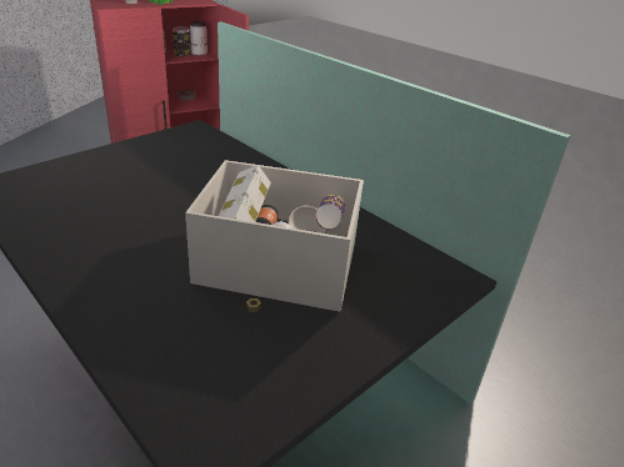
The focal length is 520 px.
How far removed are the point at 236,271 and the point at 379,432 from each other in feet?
2.678

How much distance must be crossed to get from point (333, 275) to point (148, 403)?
50.2 centimetres

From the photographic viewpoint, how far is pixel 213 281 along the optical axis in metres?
1.350

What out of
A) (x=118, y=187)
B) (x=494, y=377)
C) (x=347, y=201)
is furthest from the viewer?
(x=494, y=377)

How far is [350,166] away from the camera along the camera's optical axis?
188.3 centimetres

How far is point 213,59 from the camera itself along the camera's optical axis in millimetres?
2532

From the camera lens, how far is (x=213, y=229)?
1256 mm

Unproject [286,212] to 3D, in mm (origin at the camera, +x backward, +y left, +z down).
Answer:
(-1541, 74, -61)

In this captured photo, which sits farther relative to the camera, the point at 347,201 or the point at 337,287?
the point at 347,201

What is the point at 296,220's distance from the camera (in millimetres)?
1412

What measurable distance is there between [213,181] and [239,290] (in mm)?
300

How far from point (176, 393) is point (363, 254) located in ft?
2.241

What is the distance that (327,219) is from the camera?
130.2 cm

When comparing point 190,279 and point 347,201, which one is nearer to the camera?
point 190,279

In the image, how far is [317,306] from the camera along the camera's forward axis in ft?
4.360

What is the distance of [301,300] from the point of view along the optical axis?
52.24 inches

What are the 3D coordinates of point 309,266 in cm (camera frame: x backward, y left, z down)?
(-126.4, 0.7, 8.0)
